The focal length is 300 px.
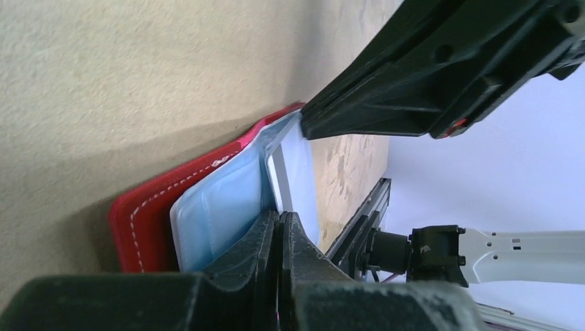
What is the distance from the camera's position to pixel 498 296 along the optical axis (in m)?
0.70

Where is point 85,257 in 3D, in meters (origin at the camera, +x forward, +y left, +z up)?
(0.082, 0.060, -0.025)

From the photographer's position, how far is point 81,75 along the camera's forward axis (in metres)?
0.08

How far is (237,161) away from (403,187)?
68.9 cm

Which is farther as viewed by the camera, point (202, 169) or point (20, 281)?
point (202, 169)

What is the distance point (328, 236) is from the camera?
0.31 m

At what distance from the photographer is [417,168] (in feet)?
2.36

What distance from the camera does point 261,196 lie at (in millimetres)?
137

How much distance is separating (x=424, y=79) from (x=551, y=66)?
2.94 inches

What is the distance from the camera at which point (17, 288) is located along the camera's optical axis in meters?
0.07

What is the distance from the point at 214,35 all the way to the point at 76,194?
7.8 cm

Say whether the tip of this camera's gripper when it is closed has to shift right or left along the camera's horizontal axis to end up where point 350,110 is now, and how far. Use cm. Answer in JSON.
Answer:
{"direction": "right", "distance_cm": 3.7}

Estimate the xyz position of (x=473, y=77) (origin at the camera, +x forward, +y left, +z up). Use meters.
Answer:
(0.149, -0.090, 0.046)

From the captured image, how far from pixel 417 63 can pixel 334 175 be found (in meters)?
0.18

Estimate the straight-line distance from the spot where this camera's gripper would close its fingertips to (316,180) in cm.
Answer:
11.3

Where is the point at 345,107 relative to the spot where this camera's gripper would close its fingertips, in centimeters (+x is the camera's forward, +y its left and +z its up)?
(1.2, -3.4, 5.7)

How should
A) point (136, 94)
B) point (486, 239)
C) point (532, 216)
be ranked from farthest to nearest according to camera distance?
1. point (532, 216)
2. point (486, 239)
3. point (136, 94)

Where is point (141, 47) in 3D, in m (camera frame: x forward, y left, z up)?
(0.091, 0.048, 0.037)

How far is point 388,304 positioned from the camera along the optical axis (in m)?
0.03

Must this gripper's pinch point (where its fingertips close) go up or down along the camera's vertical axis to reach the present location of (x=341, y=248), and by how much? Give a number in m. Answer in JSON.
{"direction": "down", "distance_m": 0.073}

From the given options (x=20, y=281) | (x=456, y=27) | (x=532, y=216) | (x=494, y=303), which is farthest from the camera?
(x=494, y=303)

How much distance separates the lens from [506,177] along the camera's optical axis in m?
0.64

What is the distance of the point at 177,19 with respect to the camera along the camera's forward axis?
103 millimetres

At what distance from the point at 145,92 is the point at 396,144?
2.297 ft

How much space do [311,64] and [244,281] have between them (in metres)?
0.18

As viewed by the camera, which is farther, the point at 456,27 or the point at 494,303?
the point at 494,303
